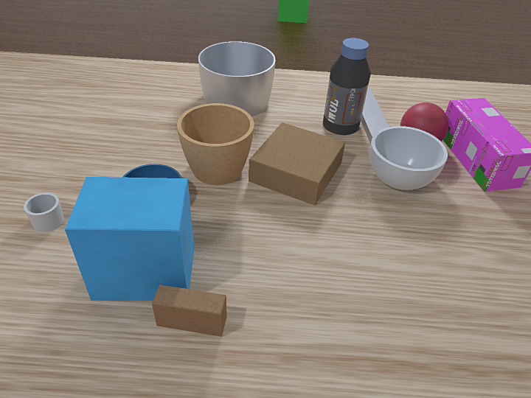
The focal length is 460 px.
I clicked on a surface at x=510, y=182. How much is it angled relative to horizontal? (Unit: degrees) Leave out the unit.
90
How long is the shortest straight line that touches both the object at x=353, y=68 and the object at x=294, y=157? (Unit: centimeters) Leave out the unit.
6
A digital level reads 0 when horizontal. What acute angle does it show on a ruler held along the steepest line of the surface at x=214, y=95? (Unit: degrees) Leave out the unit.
85
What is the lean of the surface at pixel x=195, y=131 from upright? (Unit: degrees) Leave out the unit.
10
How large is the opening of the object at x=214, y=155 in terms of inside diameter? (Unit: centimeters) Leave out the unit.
7
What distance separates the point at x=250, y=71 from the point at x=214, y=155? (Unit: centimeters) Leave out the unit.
24
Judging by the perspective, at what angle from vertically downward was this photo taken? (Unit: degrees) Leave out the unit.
47
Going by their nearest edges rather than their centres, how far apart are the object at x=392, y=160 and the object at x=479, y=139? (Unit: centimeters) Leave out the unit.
5
